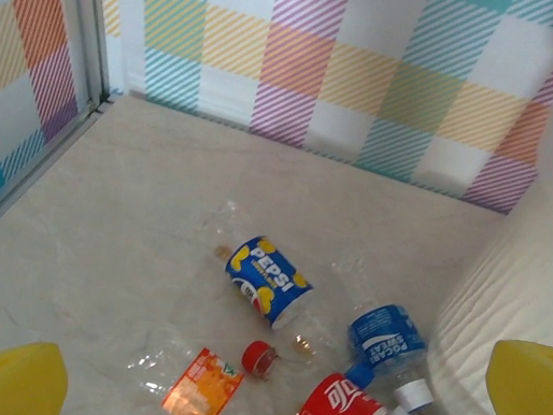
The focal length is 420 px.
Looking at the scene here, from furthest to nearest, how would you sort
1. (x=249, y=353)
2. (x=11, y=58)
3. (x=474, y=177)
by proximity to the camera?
(x=474, y=177), (x=11, y=58), (x=249, y=353)

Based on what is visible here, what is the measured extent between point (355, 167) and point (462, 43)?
219 mm

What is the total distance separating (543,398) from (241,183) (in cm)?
50.4

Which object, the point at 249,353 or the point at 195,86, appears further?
the point at 195,86

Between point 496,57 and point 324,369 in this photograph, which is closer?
point 324,369

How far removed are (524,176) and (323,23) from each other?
0.36 m

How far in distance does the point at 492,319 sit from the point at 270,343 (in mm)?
206

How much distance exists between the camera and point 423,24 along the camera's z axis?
1.657 feet

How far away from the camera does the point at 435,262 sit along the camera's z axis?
54.1 centimetres

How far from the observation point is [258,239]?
16.91 inches

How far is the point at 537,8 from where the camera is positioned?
0.47m

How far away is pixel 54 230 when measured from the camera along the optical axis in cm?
45.7

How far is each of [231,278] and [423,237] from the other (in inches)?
11.00

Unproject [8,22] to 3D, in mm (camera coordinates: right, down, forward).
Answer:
(-298, -206, 461)

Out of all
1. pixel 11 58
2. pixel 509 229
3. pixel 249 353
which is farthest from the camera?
pixel 11 58

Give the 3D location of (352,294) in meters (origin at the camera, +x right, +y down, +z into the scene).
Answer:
(0.075, 0.086, 0.422)

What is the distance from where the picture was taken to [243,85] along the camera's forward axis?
613 mm

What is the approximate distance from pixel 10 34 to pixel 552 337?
23.03 inches

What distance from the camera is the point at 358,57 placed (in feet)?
1.80

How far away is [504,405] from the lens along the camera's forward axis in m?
0.09

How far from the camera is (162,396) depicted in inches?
13.08

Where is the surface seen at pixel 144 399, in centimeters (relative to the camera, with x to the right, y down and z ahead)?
(-11.4, 16.6, 36.2)
